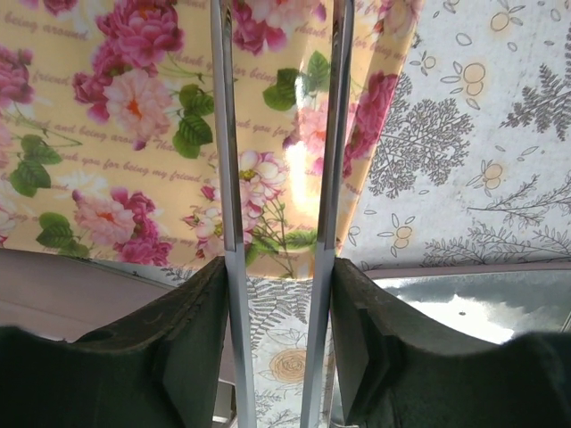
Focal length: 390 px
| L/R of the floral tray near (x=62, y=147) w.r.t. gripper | left |
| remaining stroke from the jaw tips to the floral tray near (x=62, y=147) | 7 centimeters |
